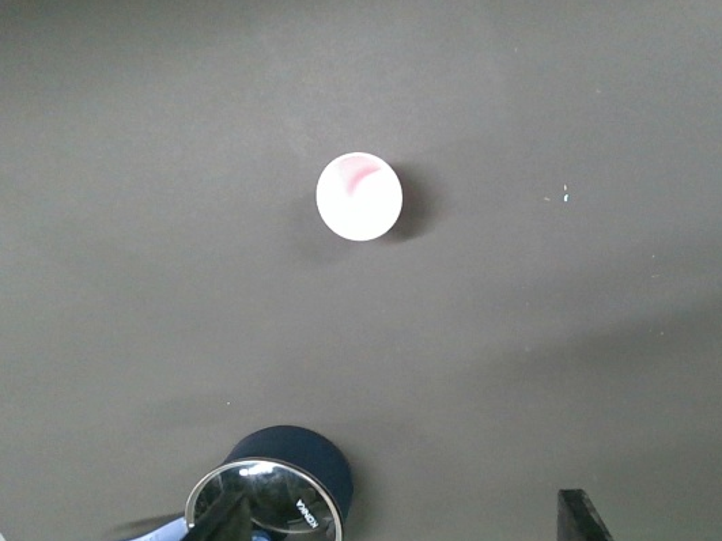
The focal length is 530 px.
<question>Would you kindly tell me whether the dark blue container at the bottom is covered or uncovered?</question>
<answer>It appears covered by a shiny, dark, glass-like top with a metallic rim.</answer>
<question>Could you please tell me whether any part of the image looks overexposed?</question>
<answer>Yes, the round white object.</answer>
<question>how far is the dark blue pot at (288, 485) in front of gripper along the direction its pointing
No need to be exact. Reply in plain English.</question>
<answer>The dark blue pot at (288, 485) is 38 centimeters ahead.</answer>
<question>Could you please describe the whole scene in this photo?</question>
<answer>The photo looks down on a plain grey surface with a few tiny light specks on it. A round white object with a pinkish tint inside sits near the upper middle, and a dark blue round container with a shiny, dark, glass-like top is at the bottom, left of centre. Dark gripper fingers are partly visible along the bottom edge.</answer>
